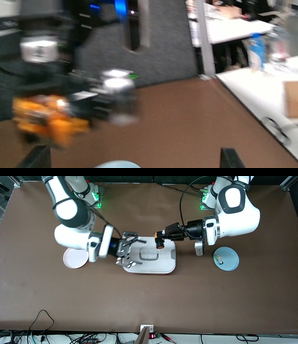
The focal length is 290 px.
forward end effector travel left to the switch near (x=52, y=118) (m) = 0.02
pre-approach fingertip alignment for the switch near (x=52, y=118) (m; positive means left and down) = [0.06, -0.01]
